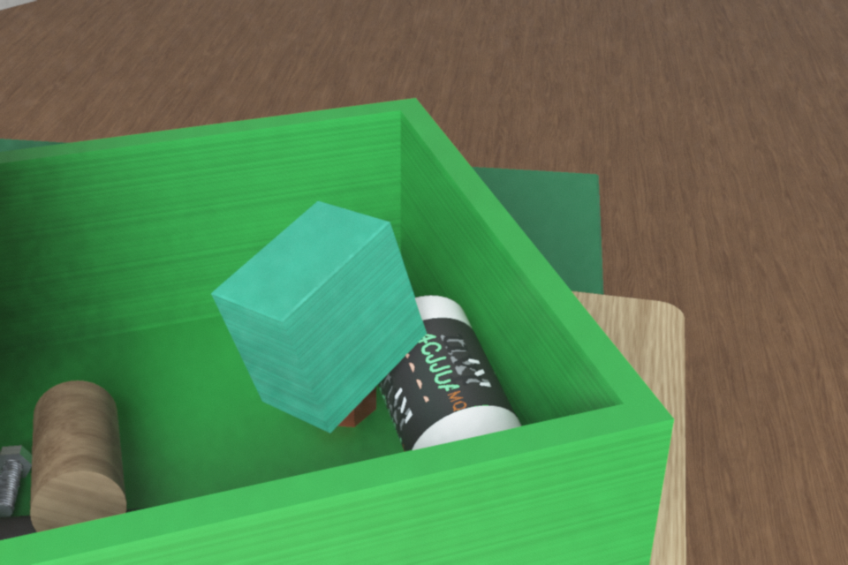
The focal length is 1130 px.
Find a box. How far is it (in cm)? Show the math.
Pixel: (322, 313)
Opposite edges: (251, 379), (398, 252)
Size in the image = sqrt((398 - 251)^2 + (379 - 252)^2) = 194 px
True size: about 8.4 cm
Distance from the camera = focal length * true size / size in the image = 1130 * 8.4 / 194 = 48.9 cm
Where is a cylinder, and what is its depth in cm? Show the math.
Pixel: (75, 457)
Opposite edges: (32, 458), (120, 450)
Size in the image = sqrt((120 - 32)^2 + (458 - 450)^2) = 88 px
True size: about 3.7 cm
Distance from the camera = focal length * true size / size in the image = 1130 * 3.7 / 88 = 47.5 cm
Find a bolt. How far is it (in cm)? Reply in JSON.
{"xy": [11, 475], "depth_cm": 53.7}
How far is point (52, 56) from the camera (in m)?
3.158
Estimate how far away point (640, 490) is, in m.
0.429
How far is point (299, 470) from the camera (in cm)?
55.9
